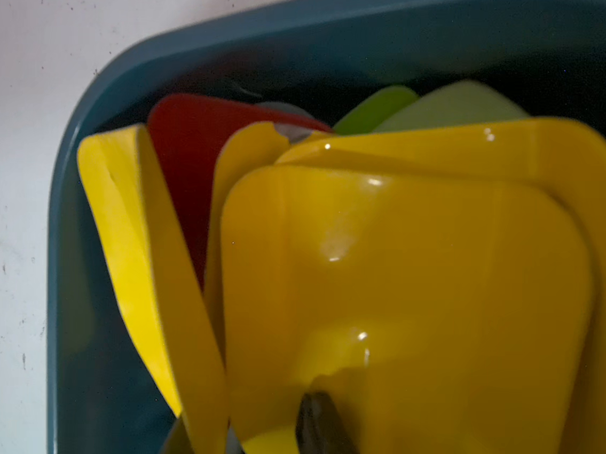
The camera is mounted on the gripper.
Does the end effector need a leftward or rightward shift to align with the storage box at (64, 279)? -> left
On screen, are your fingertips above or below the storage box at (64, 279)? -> below
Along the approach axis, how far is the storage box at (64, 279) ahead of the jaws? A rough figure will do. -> 4cm
